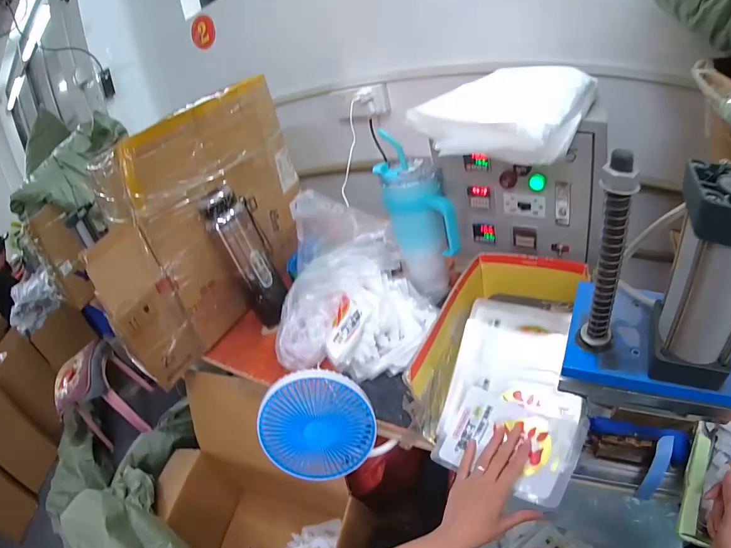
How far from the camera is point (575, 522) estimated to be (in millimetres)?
560

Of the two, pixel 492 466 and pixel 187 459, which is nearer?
pixel 492 466

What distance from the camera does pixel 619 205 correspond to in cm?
21.7

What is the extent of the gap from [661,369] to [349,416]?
15.48 inches

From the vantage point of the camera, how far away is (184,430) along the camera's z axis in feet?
4.11

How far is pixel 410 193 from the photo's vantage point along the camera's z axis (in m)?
0.65

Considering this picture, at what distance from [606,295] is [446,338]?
35.5 centimetres

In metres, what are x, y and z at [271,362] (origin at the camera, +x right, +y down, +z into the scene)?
(-0.197, 0.175, 0.761)

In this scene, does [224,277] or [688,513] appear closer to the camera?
[688,513]

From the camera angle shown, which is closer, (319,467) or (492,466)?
(492,466)

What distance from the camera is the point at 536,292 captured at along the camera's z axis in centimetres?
64.3

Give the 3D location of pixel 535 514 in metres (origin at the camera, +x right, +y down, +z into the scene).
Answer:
(0.205, 0.305, 0.384)

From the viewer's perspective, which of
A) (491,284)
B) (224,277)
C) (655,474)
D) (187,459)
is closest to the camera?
(655,474)

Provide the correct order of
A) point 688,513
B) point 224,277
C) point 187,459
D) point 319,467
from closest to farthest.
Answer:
1. point 688,513
2. point 319,467
3. point 224,277
4. point 187,459

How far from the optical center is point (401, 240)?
2.393 ft

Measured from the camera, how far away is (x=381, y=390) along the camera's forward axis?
2.026 ft

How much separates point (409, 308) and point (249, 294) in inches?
13.92

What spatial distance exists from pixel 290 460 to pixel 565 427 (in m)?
0.38

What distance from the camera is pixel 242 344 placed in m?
0.83

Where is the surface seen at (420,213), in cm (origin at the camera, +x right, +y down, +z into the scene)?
(9.4, -10.7, 66.9)

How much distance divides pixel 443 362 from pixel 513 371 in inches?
4.44

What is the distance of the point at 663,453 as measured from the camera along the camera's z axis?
0.33 metres

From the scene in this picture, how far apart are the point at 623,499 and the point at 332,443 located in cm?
47.2
